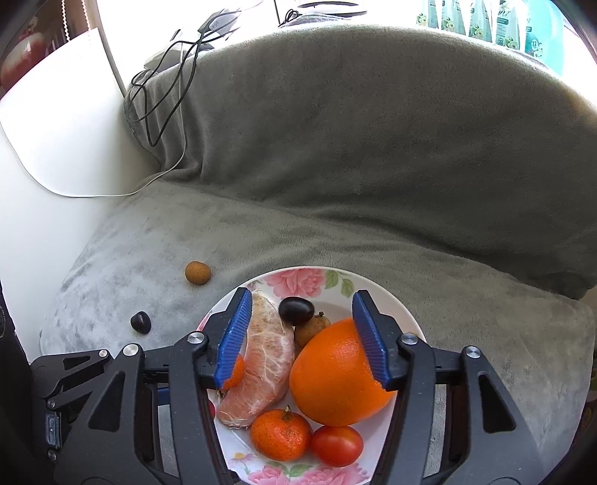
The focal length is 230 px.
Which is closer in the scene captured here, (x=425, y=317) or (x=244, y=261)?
(x=425, y=317)

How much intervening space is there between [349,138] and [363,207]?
8.2 centimetres

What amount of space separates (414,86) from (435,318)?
0.184 meters

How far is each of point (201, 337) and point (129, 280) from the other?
262 millimetres

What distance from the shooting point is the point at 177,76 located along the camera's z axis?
21.1cm

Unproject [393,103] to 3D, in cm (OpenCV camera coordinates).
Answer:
(7.2, -10.1, 14.5)

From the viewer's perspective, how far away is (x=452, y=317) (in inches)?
6.18

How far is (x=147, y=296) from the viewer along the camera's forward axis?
0.225 meters

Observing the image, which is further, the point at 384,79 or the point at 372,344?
the point at 384,79

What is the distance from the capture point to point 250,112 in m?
0.217

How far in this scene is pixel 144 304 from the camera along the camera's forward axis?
8.62 inches

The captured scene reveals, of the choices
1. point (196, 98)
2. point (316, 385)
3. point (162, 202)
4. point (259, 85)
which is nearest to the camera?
point (316, 385)

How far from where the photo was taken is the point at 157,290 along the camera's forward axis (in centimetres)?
22.9

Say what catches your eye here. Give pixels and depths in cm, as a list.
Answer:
- flowered white plate [338, 295]: 17.4 cm

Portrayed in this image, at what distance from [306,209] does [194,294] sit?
16.6 cm

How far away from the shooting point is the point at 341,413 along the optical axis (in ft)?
0.308

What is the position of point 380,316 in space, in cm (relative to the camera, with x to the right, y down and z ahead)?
(3.4, 3.5, 9.1)

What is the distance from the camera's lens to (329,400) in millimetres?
97
